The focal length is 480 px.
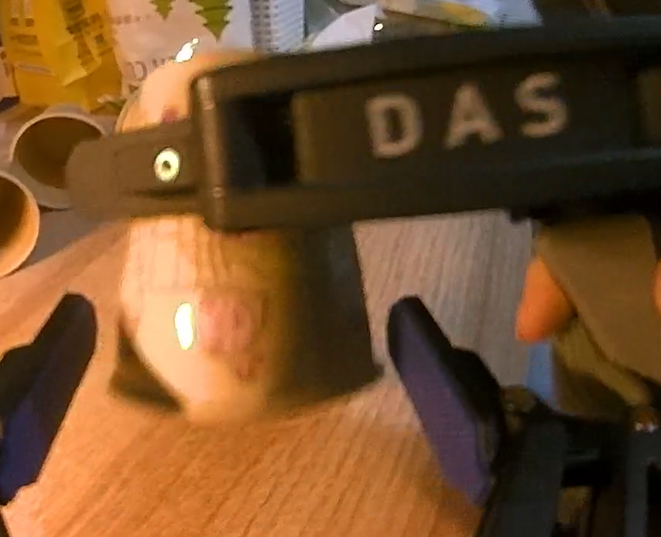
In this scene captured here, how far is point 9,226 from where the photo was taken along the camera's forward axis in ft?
0.836

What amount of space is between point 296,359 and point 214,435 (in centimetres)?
10.3

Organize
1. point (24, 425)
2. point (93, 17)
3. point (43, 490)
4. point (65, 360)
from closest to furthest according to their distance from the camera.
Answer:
point (24, 425)
point (65, 360)
point (43, 490)
point (93, 17)

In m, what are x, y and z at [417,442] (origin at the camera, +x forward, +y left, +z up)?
(0.188, -0.038, -0.073)

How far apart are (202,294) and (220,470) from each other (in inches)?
4.17

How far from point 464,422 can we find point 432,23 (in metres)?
0.532

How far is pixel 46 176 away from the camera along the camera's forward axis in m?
0.304

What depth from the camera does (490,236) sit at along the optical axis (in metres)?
0.300

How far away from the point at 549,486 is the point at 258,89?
2.88 inches

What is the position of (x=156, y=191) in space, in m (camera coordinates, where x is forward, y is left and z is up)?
(0.086, 0.033, 0.015)

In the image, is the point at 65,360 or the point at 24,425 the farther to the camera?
the point at 65,360

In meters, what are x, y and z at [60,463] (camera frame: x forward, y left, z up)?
(0.159, 0.103, -0.085)

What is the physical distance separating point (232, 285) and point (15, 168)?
26.5 cm

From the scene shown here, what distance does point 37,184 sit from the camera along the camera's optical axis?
0.965 feet

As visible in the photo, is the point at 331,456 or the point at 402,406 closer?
the point at 331,456

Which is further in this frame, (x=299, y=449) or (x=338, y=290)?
(x=299, y=449)

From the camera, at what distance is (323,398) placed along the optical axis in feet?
0.354

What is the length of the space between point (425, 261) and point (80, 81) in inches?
15.01

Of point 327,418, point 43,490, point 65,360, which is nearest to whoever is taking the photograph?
point 65,360

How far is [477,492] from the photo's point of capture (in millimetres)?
76

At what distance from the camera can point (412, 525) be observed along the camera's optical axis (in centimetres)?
15.9

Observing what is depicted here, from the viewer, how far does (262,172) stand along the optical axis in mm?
55

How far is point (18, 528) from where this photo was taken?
13.2 centimetres
